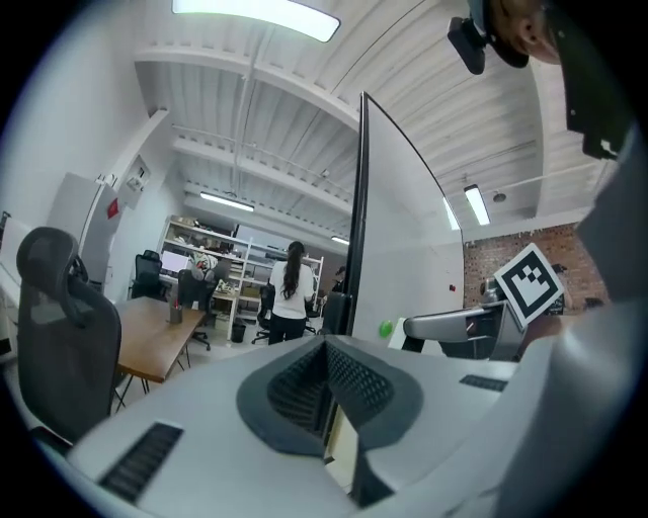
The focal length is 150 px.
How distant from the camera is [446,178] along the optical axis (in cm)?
189.7

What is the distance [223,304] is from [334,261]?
3.26 m

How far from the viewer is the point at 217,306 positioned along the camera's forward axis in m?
2.86

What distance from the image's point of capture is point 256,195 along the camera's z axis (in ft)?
11.11

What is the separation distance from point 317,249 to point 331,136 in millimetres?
3409

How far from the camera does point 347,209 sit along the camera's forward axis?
10.340 feet

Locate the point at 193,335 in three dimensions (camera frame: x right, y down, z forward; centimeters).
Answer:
(-195.4, 117.1, 172.8)

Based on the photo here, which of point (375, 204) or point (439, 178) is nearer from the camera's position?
point (375, 204)

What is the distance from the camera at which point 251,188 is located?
310.6 cm

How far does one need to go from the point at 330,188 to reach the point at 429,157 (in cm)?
177.1

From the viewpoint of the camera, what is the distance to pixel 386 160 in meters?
0.32

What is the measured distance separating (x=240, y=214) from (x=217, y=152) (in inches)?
79.93

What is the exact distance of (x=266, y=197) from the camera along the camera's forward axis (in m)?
3.45

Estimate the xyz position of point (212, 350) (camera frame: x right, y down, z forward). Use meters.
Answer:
(-1.591, 1.325, 1.681)

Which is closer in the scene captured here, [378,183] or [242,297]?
[378,183]

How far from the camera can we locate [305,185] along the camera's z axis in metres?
2.66
